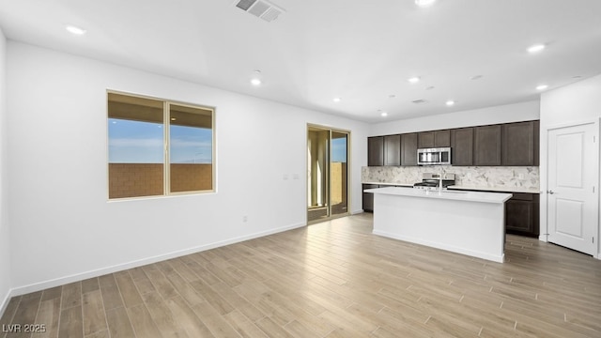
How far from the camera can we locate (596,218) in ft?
12.6

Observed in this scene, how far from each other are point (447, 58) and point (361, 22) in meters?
1.49

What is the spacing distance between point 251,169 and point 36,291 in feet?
10.3

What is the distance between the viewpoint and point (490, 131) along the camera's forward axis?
18.7 ft

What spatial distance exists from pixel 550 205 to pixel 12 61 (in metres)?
7.95

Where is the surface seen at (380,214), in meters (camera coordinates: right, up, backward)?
(1.61, -0.91, -5.12)

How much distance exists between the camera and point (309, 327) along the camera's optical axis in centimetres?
220

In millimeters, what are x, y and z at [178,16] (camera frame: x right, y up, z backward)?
(-1107, 1389, -2332)

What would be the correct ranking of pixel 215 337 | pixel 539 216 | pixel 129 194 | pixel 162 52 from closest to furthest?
pixel 215 337 → pixel 162 52 → pixel 129 194 → pixel 539 216

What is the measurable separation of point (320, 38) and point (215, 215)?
319 cm

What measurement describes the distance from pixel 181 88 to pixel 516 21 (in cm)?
416

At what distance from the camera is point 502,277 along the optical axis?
3.14 metres

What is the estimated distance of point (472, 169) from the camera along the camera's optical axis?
6172mm

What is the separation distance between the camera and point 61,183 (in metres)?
2.99

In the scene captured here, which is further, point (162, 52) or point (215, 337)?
point (162, 52)

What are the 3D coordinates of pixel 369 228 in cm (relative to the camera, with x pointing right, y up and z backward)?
(151, -130, -560)

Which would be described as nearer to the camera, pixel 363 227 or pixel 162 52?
pixel 162 52

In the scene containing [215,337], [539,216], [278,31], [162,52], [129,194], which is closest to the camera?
[215,337]

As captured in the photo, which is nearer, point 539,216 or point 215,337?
point 215,337

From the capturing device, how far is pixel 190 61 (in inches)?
130

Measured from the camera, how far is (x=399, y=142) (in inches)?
284

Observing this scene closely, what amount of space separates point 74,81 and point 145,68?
0.79m

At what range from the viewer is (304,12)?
2246 mm
